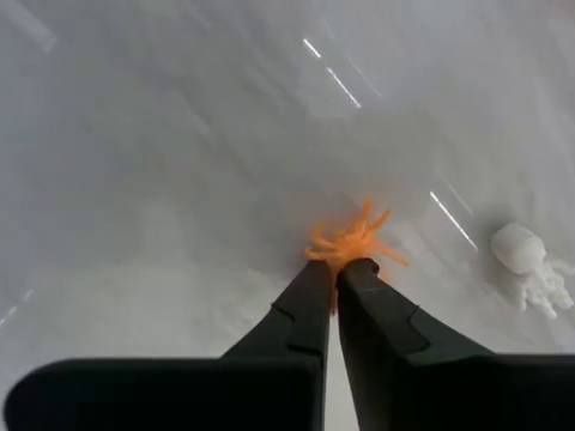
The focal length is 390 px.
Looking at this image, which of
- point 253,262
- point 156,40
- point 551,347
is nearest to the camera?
point 156,40

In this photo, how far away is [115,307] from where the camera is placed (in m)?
0.105

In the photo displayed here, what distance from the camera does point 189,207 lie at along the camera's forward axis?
9.8cm

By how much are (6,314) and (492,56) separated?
0.455ft

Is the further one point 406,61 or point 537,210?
point 537,210

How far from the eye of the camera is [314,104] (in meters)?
0.093

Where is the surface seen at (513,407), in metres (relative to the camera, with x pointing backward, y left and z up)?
(-0.035, -0.021, -0.018)

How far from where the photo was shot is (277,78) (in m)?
0.089

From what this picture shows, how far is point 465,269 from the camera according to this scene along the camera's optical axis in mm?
117

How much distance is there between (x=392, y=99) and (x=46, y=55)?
7.7cm

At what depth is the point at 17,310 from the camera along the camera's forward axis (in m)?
0.101

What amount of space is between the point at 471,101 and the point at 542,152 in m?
0.028

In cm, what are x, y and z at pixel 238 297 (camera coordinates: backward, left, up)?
(-10.9, 1.3, -2.3)

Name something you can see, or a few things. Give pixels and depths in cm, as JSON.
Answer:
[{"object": "white trinket", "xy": [530, 266], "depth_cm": 11.2}, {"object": "orange spider", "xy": [356, 243], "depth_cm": 10.5}]

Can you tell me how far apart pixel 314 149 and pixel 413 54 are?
0.107 feet

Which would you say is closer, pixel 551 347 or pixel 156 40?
pixel 156 40

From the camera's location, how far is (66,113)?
0.086m

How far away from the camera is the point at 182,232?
100 millimetres
